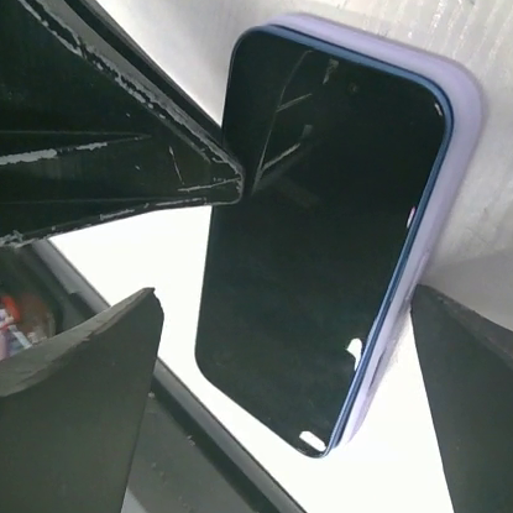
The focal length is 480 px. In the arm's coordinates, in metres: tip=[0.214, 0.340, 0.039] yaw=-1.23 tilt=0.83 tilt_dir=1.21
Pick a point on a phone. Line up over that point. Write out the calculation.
Phone: at (351, 127)
Spot straight below the gripper: (313, 281)
Gap right in the image ~ 0.013 m
Gap up in the image ~ 0.051 m
Image right, in the arm's axes = (cos(yaw), sin(yaw)) = (cos(-1.23), sin(-1.23)) = (0.334, -0.942)
Image up, in the arm's axes = (-sin(yaw), cos(yaw)) = (0.942, 0.334)
Move = gap right * image right + gap up * image up = 0.013 * (0.334, -0.942) + 0.051 * (0.942, 0.334) = (0.052, 0.005) m
New position = tip + move = (0.214, 0.340) + (0.052, 0.005) = (0.266, 0.345) m
Distance to move = sqrt(0.052**2 + 0.005**2) = 0.052 m
Lined up before moving (within 0.02 m)? 0.052 >= 0.02, so no
